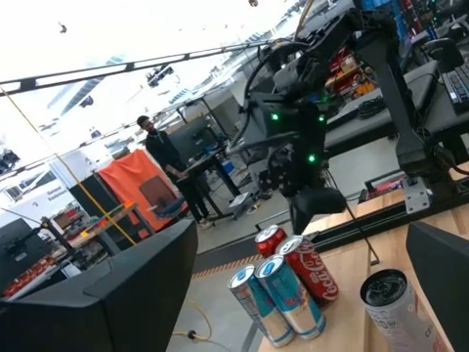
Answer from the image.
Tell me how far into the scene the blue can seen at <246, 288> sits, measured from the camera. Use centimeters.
49.0 cm

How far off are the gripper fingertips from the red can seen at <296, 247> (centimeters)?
41.5 cm

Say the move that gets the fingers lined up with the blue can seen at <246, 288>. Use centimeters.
left: 5.4 cm; down: 27.2 cm

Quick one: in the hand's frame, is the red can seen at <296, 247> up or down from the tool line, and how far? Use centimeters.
down: 22.5 cm

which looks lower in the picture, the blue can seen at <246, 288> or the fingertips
the blue can seen at <246, 288>

